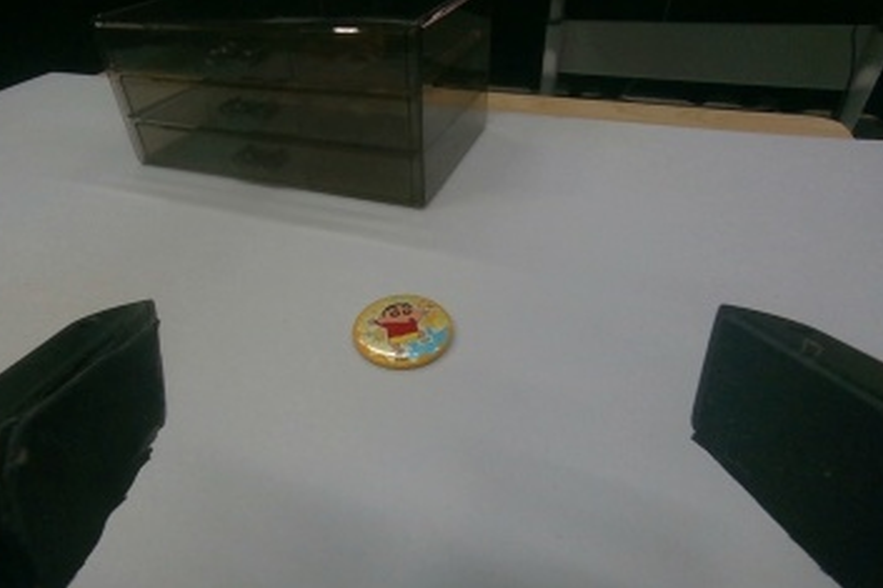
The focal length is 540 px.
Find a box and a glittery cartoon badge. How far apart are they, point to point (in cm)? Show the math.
Box: pixel (311, 91), depth: about 31.4 cm
Glittery cartoon badge: pixel (403, 326), depth: about 24.2 cm
Difference across the image: about 14.1 cm
Depth difference = 31.4 - 24.2 = 7.2 cm
Straight-line distance = sqrt(difference across the image^2 + depth difference^2) = sqrt(14.1^2 + 7.2^2) = 15.8 cm
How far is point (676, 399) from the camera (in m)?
0.206
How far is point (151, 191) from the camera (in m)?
0.378
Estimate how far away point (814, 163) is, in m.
0.329
